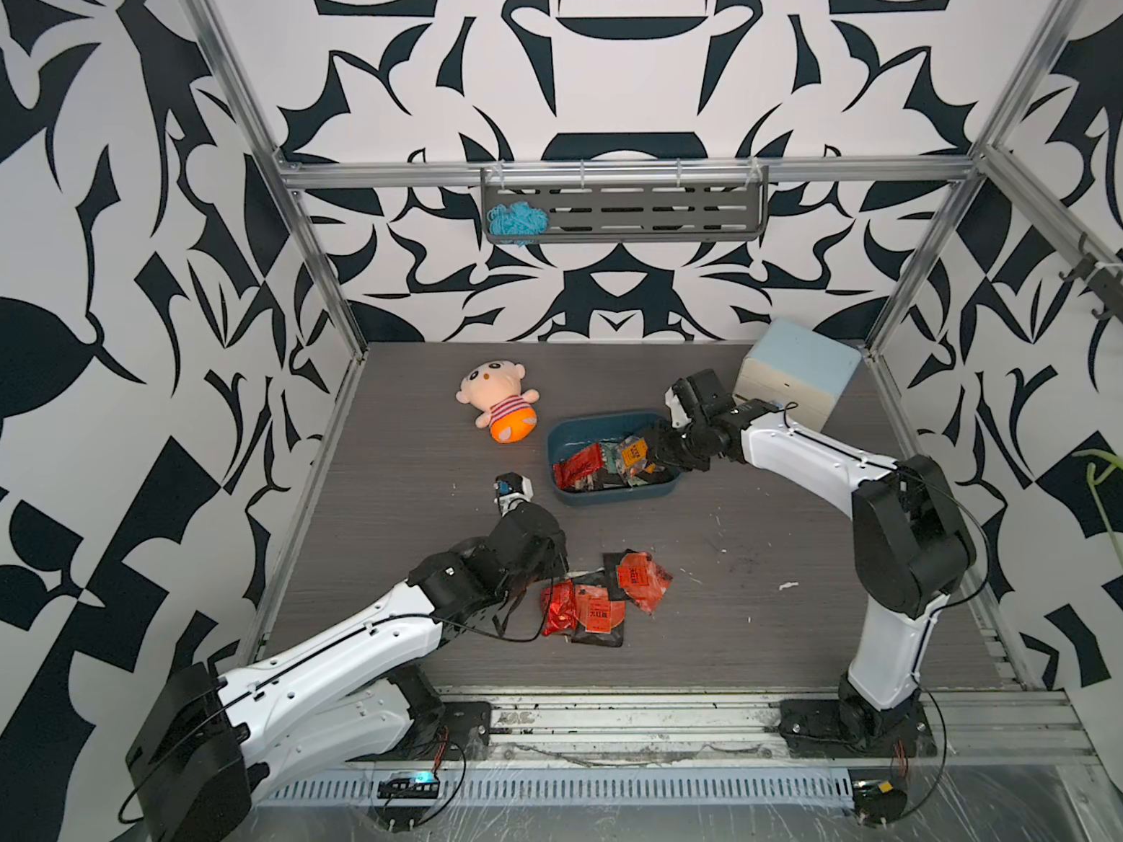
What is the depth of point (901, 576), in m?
0.49
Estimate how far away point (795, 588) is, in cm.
88.5
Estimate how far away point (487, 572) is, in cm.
60.2
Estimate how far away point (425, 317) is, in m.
1.20
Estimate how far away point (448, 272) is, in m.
1.13
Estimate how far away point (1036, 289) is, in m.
0.83
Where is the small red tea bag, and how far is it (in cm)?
(576, 472), 98.4 cm
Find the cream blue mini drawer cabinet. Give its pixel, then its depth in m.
(811, 370), 1.007 m
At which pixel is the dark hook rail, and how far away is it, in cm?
(1109, 284), 68.3 cm
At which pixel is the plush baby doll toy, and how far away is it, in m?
(494, 386), 1.047 m
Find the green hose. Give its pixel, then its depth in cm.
(1093, 469), 72.1 cm
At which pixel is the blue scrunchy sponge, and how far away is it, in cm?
(517, 220), 92.0 cm
